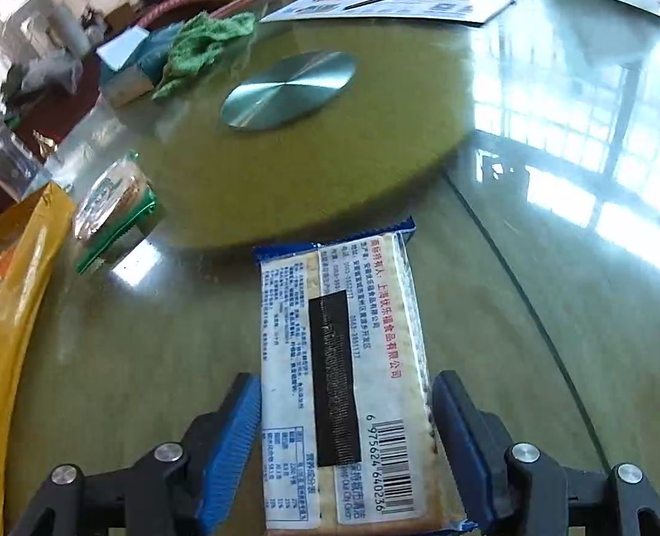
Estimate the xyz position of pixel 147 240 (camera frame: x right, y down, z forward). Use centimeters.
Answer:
(-14.0, -2.3, 26.4)

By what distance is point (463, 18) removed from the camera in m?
0.281

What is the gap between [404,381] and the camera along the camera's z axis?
10.8 centimetres

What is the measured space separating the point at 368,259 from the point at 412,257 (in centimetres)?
5.9

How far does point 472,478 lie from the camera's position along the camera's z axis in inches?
2.81

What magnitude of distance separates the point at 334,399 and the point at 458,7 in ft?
1.253

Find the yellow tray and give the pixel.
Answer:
[7,313]

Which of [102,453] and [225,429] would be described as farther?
[102,453]

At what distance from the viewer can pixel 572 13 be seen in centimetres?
25.8

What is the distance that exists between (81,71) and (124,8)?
1.036 feet

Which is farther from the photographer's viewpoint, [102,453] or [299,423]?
[102,453]

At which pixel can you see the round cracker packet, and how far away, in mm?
(113,203), 236 mm

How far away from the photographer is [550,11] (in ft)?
0.875

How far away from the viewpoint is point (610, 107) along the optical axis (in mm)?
188

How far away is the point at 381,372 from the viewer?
11.2cm

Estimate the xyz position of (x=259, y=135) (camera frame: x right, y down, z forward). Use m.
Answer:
(-0.052, -0.098, 0.263)

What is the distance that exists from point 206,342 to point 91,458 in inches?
4.68

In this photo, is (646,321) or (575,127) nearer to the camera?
(646,321)

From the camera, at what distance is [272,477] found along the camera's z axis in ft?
0.337

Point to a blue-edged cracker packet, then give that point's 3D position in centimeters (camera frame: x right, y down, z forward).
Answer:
(348, 392), at (0.6, 3.8, 11.1)

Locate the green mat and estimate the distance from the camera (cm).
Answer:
[409,130], 21.4 cm

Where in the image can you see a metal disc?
(287, 90)
